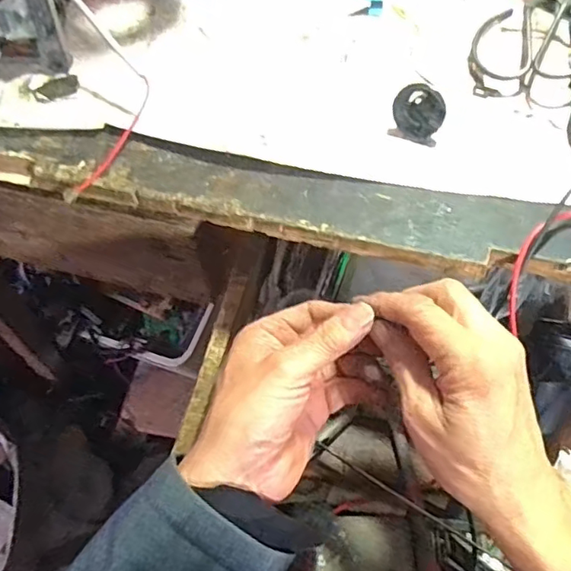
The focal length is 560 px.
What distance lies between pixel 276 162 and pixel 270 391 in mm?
168

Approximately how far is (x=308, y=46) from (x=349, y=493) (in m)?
0.376

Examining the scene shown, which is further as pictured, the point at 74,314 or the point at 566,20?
the point at 74,314

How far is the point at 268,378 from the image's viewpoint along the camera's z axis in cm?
33.0

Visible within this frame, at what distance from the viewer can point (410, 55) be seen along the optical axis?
0.461 meters

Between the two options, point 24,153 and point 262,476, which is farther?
point 24,153

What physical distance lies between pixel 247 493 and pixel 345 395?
3.68 inches

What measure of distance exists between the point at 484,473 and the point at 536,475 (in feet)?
0.104

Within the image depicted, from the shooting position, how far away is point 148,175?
0.407 meters

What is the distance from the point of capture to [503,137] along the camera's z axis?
41.5 centimetres

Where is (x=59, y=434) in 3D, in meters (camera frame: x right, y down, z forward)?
(-0.402, 0.262, 1.075)

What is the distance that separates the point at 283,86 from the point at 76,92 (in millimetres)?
169

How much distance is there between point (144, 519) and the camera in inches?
12.40

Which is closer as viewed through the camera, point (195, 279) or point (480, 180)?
point (480, 180)

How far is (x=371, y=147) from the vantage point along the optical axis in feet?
1.352

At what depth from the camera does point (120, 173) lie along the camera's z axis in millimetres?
408

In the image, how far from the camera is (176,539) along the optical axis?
0.310 meters

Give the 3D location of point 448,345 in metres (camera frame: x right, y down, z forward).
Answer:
(0.088, 0.031, 0.302)

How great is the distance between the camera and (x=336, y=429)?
0.457 meters

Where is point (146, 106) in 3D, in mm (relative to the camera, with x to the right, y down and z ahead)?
(-103, -135, 420)

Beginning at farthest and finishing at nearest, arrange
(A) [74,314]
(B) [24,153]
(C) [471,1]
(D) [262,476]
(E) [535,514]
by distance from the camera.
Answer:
(A) [74,314], (C) [471,1], (B) [24,153], (D) [262,476], (E) [535,514]

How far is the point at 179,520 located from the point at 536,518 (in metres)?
0.185

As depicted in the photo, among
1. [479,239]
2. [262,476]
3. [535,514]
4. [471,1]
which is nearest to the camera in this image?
[535,514]
